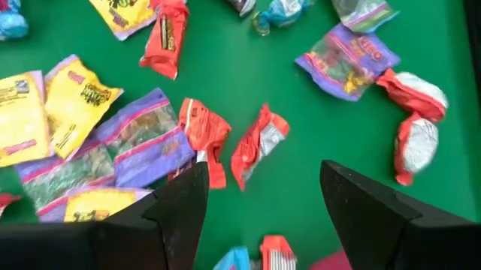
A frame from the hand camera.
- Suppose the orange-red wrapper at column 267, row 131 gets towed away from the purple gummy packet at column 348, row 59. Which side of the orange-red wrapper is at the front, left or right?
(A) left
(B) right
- A
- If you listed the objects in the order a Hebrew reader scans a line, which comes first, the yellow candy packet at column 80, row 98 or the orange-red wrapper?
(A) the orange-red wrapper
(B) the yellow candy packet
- A
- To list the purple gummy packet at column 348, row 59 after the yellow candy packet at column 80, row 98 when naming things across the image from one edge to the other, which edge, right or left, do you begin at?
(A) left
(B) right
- A
